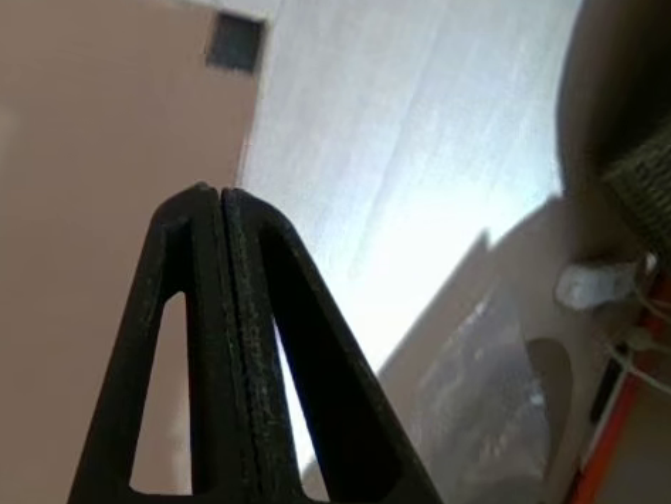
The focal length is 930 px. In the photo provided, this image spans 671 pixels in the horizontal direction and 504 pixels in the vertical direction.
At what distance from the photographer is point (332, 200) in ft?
2.191

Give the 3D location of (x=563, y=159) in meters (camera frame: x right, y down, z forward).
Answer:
(0.227, -0.095, 1.025)

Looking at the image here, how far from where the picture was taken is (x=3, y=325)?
44.4cm

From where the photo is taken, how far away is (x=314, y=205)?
0.649 meters

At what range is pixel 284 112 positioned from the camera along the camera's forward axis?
0.589 meters

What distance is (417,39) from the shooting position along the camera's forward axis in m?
0.702

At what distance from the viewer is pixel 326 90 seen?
24.50 inches

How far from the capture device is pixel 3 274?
43.4 cm

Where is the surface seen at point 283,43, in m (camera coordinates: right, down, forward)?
(-0.034, -0.126, 0.567)

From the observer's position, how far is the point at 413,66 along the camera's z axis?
70.5 cm

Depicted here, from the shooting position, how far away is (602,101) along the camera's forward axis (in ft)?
3.503

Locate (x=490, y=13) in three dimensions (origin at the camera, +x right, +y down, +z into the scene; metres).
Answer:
(0.119, -0.192, 0.789)
